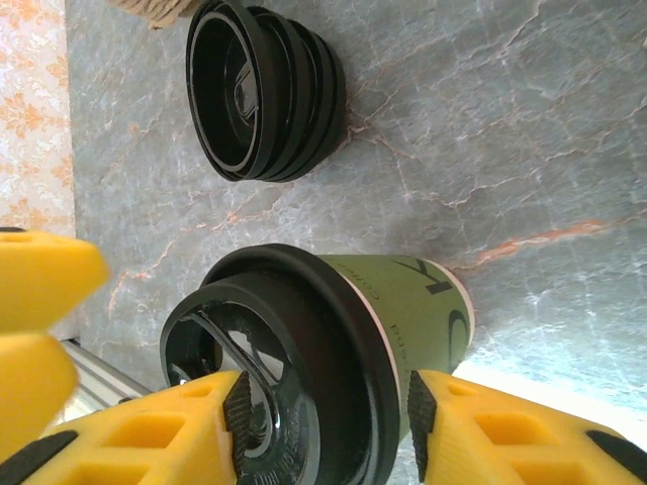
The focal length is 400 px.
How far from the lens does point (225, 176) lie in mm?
225

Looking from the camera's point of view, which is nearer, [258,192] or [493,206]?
[493,206]

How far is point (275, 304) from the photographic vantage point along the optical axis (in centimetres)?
10.7

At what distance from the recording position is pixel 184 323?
12.7cm

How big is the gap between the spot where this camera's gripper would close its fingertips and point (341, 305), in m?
0.022

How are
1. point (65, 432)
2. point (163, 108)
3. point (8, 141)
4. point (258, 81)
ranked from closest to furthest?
point (65, 432) < point (258, 81) < point (163, 108) < point (8, 141)

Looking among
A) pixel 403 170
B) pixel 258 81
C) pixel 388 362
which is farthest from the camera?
pixel 403 170

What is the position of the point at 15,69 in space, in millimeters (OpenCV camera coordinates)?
(-417, -227, 524)

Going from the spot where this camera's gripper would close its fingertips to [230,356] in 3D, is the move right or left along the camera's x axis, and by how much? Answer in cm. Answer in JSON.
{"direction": "left", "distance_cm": 3.0}

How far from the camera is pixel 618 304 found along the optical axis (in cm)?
15.6

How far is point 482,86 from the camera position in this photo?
183mm

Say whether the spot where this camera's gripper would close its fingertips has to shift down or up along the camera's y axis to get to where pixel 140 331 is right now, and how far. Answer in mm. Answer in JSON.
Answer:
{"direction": "down", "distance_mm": 63}

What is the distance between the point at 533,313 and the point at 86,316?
1.754 feet

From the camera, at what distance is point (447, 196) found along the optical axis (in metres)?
0.197

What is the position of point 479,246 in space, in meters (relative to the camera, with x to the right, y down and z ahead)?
(0.073, 0.003, 0.189)

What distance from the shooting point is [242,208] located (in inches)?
11.73

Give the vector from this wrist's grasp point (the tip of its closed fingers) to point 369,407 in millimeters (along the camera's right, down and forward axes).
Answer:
(11, 9, 10)

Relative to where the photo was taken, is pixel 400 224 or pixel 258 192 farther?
pixel 258 192

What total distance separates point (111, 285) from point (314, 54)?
0.384 metres

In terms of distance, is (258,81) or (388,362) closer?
(388,362)

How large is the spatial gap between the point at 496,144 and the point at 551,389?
112 mm

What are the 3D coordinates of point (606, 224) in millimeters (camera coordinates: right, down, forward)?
(111, -6, 156)

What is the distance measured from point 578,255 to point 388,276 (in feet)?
0.280

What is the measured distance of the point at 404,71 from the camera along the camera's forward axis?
0.207 meters

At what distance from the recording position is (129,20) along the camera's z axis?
0.389m

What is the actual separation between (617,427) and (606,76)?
0.141 metres

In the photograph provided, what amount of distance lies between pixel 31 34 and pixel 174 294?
1.483 feet
